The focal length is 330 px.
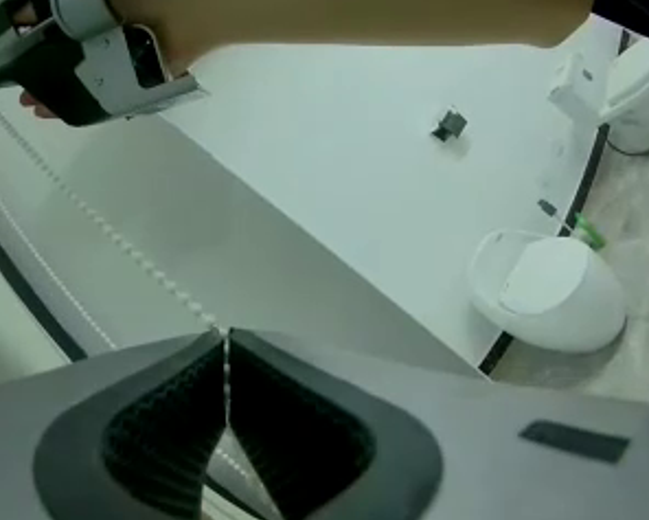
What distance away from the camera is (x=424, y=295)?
1.832m

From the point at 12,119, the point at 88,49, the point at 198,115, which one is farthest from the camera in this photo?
the point at 198,115

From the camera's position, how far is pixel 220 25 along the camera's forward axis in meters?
0.164

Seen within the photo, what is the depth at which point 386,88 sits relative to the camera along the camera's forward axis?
5.913 ft

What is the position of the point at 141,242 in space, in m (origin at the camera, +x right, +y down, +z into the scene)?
(-0.161, -0.010, 0.267)

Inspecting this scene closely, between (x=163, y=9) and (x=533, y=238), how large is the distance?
2.090m

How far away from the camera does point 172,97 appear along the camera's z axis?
15.7 cm

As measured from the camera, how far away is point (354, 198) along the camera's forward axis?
1.804 metres

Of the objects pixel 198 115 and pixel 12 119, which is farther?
pixel 198 115

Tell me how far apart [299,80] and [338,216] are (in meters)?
0.851

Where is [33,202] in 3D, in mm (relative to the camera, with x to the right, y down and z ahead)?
(-297, -45, 255)

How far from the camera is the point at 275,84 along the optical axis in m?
1.787

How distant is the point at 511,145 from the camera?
6.134ft

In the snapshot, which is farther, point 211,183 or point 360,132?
point 360,132

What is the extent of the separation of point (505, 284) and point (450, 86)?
113.6 centimetres

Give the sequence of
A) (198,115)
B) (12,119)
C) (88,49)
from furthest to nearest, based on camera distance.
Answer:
(198,115) → (12,119) → (88,49)

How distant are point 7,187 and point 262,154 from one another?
5.301 feet

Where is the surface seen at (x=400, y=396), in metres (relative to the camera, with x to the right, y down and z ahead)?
(0.018, 0.032, 0.082)

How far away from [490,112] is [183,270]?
2.118m

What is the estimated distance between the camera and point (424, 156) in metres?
1.824

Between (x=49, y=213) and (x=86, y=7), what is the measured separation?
0.235 metres

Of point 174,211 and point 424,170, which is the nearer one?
point 174,211

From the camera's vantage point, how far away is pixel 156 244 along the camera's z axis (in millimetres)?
268
